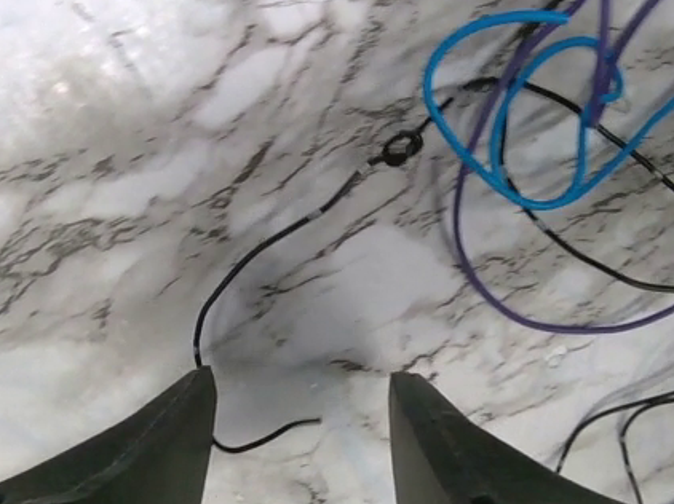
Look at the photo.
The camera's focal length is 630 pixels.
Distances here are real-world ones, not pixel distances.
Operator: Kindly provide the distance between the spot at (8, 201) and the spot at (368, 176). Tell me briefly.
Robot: Around 3.2 in, point to point.
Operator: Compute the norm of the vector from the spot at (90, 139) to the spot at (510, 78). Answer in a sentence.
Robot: I get 3.7 in.
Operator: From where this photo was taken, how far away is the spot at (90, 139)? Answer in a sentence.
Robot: The spot at (90, 139) sits about 5.4 in away.
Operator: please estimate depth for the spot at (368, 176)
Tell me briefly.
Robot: Estimated at 5.8 in.
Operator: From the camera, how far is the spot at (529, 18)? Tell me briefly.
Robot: Looks like 5.5 in.
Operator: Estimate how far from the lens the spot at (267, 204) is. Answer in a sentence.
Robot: The camera is 5.8 in from the spot at (267, 204).
